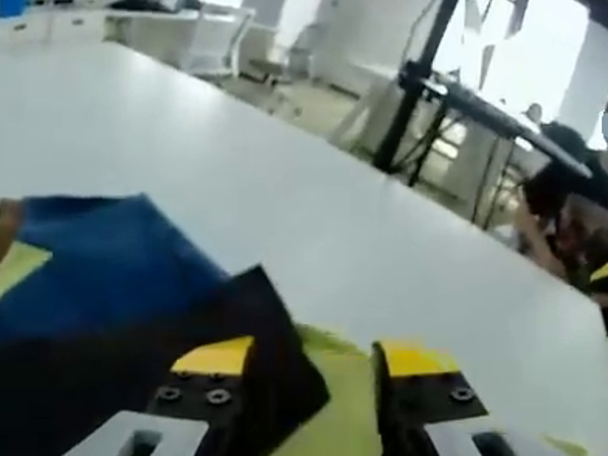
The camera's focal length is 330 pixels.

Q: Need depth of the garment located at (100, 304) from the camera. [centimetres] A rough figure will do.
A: It's roughly 15 cm from the lens.
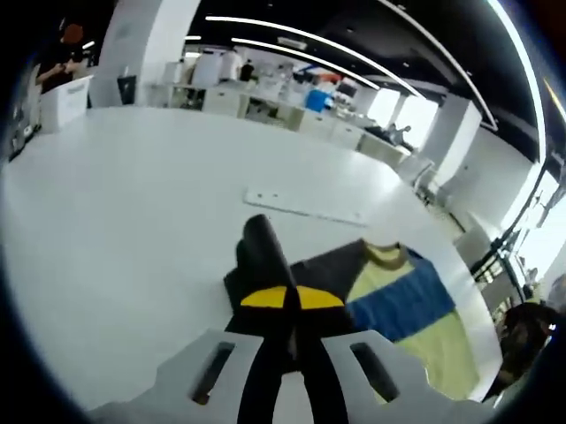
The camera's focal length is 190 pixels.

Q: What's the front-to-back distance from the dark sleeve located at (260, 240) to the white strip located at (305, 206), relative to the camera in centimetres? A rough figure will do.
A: My estimate is 26 cm.
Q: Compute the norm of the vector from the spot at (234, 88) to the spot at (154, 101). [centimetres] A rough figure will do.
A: Estimated: 112 cm.
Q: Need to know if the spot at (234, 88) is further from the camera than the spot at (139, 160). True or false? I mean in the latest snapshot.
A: True.
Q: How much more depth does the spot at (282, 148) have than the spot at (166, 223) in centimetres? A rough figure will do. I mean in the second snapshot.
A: Something like 37 cm.
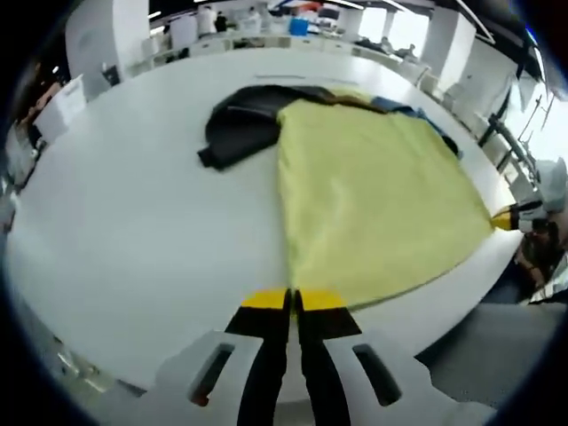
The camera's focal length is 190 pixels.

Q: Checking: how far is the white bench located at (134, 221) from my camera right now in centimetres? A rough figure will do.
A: 15 cm.
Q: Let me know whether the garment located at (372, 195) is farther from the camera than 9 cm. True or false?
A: True.
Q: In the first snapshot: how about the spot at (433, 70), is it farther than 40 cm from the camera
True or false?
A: True.
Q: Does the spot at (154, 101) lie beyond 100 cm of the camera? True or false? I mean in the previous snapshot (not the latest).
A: True.
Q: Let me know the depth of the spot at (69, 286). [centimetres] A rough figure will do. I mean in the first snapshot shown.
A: Depth: 15 cm.
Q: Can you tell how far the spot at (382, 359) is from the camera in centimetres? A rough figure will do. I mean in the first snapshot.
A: The spot at (382, 359) sits about 10 cm away.
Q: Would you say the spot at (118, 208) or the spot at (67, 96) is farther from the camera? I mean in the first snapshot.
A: The spot at (67, 96) is further.
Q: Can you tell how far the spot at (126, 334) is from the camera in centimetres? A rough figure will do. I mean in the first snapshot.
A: The depth is 14 cm.
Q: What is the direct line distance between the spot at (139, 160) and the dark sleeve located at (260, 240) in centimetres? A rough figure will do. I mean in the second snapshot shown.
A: They're about 41 cm apart.
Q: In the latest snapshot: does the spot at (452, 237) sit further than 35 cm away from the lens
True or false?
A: False.
